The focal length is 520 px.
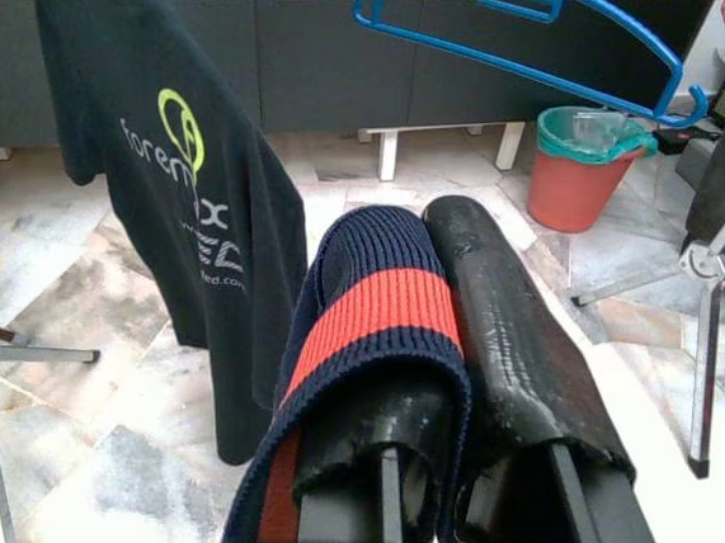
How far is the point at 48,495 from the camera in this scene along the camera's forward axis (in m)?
0.799

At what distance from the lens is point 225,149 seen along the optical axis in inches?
14.54

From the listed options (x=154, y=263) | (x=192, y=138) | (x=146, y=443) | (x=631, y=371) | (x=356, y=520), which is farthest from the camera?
(x=631, y=371)

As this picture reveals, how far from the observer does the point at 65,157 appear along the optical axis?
0.602m

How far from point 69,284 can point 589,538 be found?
1.249 metres

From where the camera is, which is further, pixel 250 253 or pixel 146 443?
pixel 146 443

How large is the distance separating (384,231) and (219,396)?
60.7 cm

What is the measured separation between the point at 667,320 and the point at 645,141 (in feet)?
1.388

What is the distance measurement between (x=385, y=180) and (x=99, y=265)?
0.781 metres

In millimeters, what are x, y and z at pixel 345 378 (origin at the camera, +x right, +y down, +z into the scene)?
(-2, 16, 75)

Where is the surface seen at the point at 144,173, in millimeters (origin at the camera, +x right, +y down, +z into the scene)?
(-229, -103, 534)

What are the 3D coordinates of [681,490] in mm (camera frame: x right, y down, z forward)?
(538, 370, 872)

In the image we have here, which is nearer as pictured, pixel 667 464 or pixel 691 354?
pixel 667 464

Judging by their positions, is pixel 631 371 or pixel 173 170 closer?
pixel 173 170

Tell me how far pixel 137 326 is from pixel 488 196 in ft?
3.206

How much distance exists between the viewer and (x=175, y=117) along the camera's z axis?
1.311 feet

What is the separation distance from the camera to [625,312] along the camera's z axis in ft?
3.828

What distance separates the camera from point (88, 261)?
1.176 meters

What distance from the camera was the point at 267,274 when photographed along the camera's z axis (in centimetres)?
41.1

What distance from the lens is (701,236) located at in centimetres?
123.2

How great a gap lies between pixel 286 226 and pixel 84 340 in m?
0.801

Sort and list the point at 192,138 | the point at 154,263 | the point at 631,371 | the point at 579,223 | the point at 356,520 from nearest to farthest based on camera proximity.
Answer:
the point at 356,520, the point at 192,138, the point at 154,263, the point at 631,371, the point at 579,223

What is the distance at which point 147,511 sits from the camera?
79.0 centimetres
